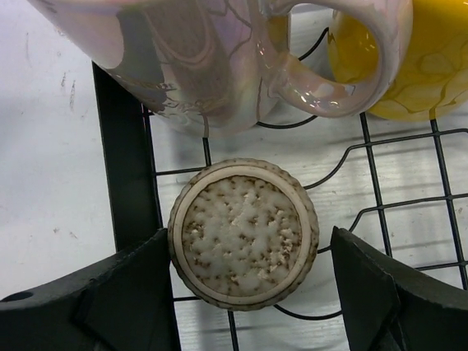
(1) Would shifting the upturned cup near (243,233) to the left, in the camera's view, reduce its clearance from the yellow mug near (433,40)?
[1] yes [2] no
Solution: [2]
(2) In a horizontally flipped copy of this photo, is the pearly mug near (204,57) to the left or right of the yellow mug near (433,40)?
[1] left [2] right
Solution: [2]
